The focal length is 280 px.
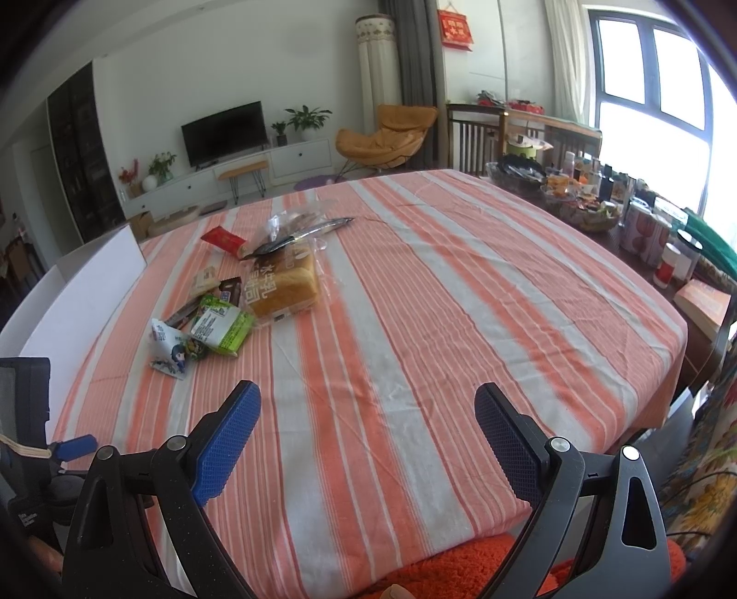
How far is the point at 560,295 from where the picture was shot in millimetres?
279

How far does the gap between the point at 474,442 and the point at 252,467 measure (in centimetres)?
16.0

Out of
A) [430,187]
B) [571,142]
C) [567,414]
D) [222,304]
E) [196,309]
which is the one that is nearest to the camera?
[567,414]

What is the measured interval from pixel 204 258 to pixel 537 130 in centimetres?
314.1

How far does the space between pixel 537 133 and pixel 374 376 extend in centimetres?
313.5

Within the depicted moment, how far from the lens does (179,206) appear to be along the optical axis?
7.759 ft

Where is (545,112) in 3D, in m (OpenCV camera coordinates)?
(1.986, -2.114, 2.110)

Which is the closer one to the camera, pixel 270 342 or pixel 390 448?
pixel 390 448

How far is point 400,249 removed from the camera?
1.249ft

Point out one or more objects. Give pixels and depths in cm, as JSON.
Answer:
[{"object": "bread", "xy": [281, 286], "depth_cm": 26.5}]

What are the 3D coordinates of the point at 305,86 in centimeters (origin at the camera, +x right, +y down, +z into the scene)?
(-59.5, -219.6, 220.9)

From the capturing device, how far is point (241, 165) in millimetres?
2351

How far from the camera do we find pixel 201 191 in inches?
93.10

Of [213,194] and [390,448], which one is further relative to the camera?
[213,194]

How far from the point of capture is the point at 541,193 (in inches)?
24.56

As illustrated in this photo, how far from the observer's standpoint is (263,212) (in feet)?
1.88

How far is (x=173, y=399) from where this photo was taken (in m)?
0.22

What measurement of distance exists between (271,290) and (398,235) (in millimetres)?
226
